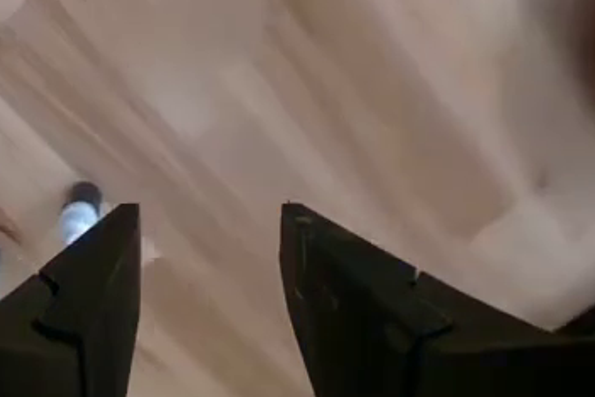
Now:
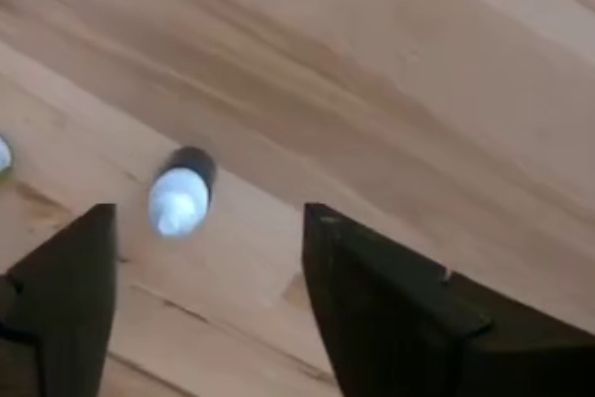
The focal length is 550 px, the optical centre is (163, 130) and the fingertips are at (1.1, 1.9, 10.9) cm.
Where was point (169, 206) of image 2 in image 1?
[74, 227]
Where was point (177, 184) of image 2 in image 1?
[80, 211]
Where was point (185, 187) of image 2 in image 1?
[84, 214]
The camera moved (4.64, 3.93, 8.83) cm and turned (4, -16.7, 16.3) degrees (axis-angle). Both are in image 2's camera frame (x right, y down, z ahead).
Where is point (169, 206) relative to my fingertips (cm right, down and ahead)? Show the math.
Match in image 1: (74, 227)
Lens distortion: small
Corrected for the turn = (74, 227) rotated by (-4, 16.7, -16.3) degrees = (270, 266)
Disparity in x = 270 - 169 = 101 px
Pixels from centre = 270 - 163 = 107 px
Depth = (focal length * move right - pixels from centre * move ahead) / disparity = (550 * 4.64 - 107 * 8.83) / 101 = (2552 - 944.81) / 101 = 1607.19 / 101 = 15.9 cm
Right of the camera = (x - centre x) * depth / focal length = (169 - 163) * 15.9 / 550 = 0.2 cm
Down from the camera = (y - centre y) * depth / focal length = (206 - 130) * 15.9 / 550 = 2.2 cm
Offset = (right, down, depth) - fingertips = (0.2, 2.2, 15.9) - (1.1, 1.9, 10.9) = (-0.9, 0.3, 5.0) cm
Would closing now pinch that exact spot? no
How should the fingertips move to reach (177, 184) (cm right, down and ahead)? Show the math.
Match in image 1: (80, 211)
Lens distortion: small
Corrected for the turn = (80, 211) rotated by (-4, 16.7, -16.3) degrees = (272, 248)
Disparity in x = 272 - 177 = 95 px
Pixels from centre = 272 - 163 = 109 px
Depth = (focal length * move right - pixels from centre * move ahead) / disparity = (550 * 4.64 - 109 * 8.83) / 95 = (2552 - 962.47) / 95 = 1589.53 / 95 = 16.7 cm
Right of the camera = (x - centre x) * depth / focal length = (177 - 163) * 16.7 / 550 = 0.4 cm
Down from the camera = (y - centre y) * depth / focal length = (184 - 130) * 16.7 / 550 = 1.6 cm
Offset = (right, down, depth) - fingertips = (0.4, 1.6, 16.7) - (1.1, 1.9, 10.9) = (-0.7, -0.3, 5.8) cm
Would closing now pinch that exact spot? no
